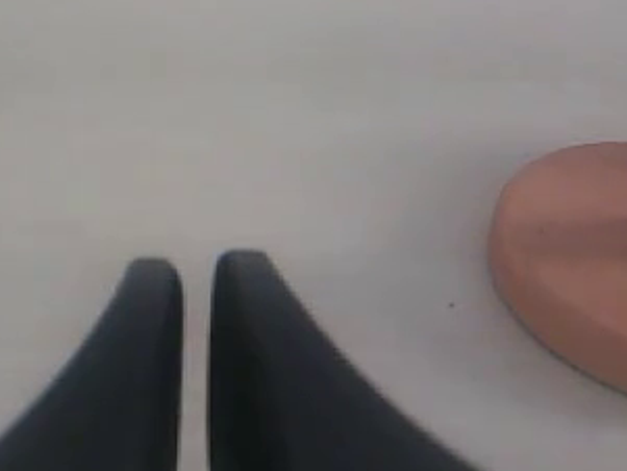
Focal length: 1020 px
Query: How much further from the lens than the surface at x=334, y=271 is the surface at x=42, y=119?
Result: It's 6.4cm deeper.
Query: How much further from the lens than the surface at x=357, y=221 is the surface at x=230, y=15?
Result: It's 12.8cm deeper.
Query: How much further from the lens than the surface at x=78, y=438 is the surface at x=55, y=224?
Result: It's 32.0cm deeper.
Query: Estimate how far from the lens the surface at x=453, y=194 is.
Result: The camera is 43.0cm from the surface at x=453, y=194.
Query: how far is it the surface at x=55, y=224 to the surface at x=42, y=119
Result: About 7.5cm.
